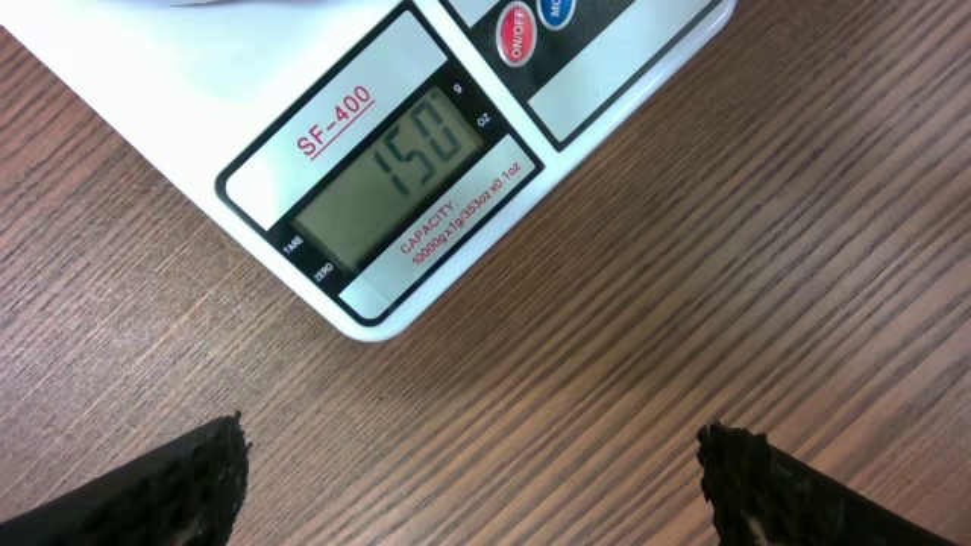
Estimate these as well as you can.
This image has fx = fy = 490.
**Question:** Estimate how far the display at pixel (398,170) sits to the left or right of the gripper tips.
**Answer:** Left 2.3cm.

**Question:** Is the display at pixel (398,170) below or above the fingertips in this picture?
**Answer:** Above.

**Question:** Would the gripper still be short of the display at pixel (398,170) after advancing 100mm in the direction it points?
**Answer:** Nope.

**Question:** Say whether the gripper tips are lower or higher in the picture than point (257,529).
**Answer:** Higher.

